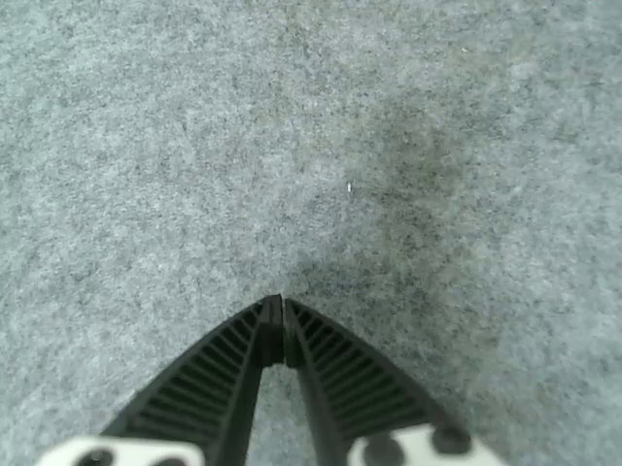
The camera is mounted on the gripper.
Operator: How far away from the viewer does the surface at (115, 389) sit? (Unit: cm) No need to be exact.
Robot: 15 cm
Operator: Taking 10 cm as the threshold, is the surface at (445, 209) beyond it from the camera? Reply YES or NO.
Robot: YES
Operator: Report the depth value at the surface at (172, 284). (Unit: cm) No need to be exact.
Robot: 16 cm
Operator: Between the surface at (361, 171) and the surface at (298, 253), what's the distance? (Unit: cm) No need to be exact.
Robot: 4 cm
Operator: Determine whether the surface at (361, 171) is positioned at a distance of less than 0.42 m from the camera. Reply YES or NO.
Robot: YES
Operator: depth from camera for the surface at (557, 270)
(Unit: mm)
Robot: 158 mm
